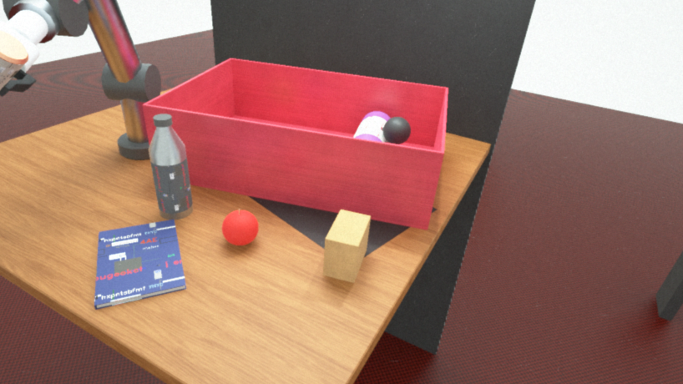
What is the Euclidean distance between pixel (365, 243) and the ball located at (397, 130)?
Close to 0.352 m.
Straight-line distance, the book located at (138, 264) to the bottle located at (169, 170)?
Just about 0.172 m.
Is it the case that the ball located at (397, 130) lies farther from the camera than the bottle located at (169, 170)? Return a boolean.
true
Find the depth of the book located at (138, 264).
0.699 m from the camera.
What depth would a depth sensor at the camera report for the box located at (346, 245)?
Around 0.676 m.
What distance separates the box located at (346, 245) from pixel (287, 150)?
Looks like 0.255 m.
